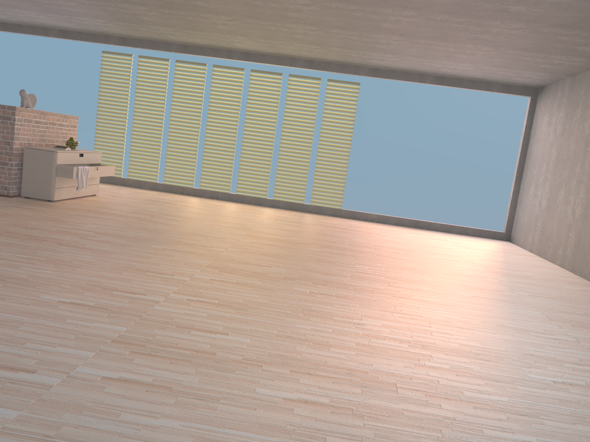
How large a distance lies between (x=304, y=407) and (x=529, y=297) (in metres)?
3.18

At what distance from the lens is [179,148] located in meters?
8.69

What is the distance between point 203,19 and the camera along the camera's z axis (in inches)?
255

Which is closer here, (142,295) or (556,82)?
(142,295)

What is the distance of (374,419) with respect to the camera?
1962mm

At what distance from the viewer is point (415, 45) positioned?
631 cm

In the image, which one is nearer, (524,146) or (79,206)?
(79,206)

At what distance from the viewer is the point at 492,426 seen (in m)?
2.04

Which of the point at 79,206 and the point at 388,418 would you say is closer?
the point at 388,418

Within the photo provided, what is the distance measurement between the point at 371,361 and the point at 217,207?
17.8 feet

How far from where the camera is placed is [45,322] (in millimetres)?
2470

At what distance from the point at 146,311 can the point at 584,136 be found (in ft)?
18.9

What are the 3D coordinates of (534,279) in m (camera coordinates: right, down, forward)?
(2.50, 0.61, 5.33)

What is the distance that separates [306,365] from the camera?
2375 millimetres

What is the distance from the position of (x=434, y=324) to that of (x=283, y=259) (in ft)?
5.54

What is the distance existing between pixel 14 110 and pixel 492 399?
5.82 metres

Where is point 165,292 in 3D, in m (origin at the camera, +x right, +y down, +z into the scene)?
(-0.81, 0.44, 3.19)

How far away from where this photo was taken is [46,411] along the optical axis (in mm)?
1717

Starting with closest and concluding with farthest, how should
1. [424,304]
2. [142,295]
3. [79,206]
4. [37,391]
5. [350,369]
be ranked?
1. [37,391]
2. [350,369]
3. [142,295]
4. [424,304]
5. [79,206]

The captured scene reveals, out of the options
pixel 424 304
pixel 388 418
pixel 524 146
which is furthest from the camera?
pixel 524 146

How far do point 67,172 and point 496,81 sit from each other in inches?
249

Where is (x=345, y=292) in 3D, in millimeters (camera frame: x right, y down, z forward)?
(378, 527, 3787)

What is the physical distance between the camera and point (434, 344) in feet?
9.53
